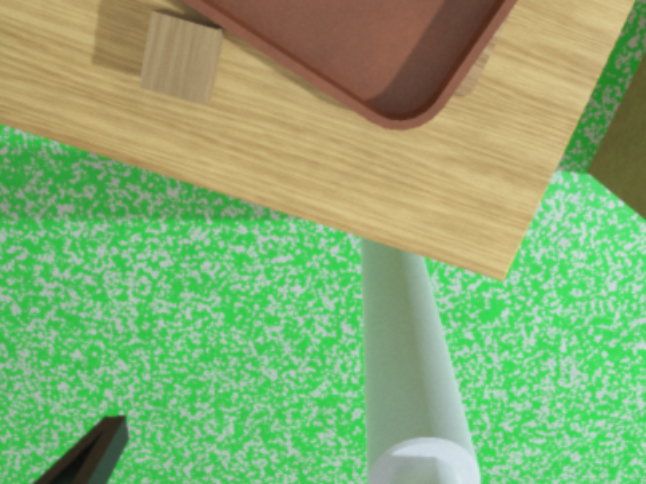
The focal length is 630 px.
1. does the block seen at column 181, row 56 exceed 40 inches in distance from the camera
no
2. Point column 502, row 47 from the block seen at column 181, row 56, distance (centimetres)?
19.5 centimetres
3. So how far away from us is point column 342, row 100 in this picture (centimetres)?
37.7 centimetres
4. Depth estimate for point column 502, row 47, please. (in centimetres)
38.5 centimetres
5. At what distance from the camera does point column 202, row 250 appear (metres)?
1.209 metres
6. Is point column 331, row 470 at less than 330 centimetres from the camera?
yes
